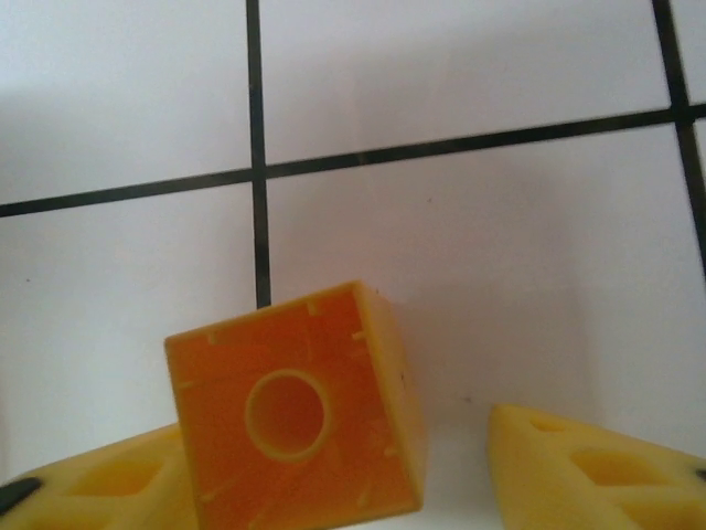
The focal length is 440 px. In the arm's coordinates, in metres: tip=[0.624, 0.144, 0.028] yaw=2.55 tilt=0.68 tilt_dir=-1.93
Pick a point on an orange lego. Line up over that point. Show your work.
Orange lego: at (292, 425)
Going straight down, the gripper lands at: (362, 430)
Error right in the picture ≈ -0.007 m
Error up in the picture ≈ 0.005 m
Picture right, in the arm's axes = (cos(yaw), sin(yaw)) = (cos(2.55), sin(2.55)) = (-0.830, 0.558)
Picture up, in the arm's axes = (-sin(yaw), cos(yaw)) = (-0.558, -0.830)
Move = error right × picture right + error up × picture up = -0.007 × (-0.830, 0.558) + 0.005 × (-0.558, -0.830) = (0.003, -0.008) m
New position = tip + move = (0.624, 0.144) + (0.003, -0.008) = (0.627, 0.136) m
Distance to move = √(0.003² + (-0.008)²) = 0.009 m
Lined up before moving (within 0.02 m)? 0.009 < 0.02, so yes
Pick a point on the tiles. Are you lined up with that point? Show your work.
Tiles: at (463, 254)
Going straight down, the gripper lands at: (362, 430)
Error right in the picture ≈ 0.023 m
Error up in the picture ≈ 0.039 m
Picture right, in the arm's axes = (cos(yaw), sin(yaw)) = (cos(2.55), sin(2.55)) = (-0.830, 0.558)
Picture up, in the arm's axes = (-sin(yaw), cos(yaw)) = (-0.558, -0.830)
Move = error right × picture right + error up × picture up = 0.023 × (-0.830, 0.558) + 0.039 × (-0.558, -0.830) = (-0.041, -0.020) m
New position = tip + move = (0.624, 0.144) + (-0.041, -0.020) = (0.583, 0.124) m
Distance to move = √((-0.041)² + (-0.020)²) = 0.046 m
Lined up (within 0.02 m)? 0.046 ≥ 0.02, so no
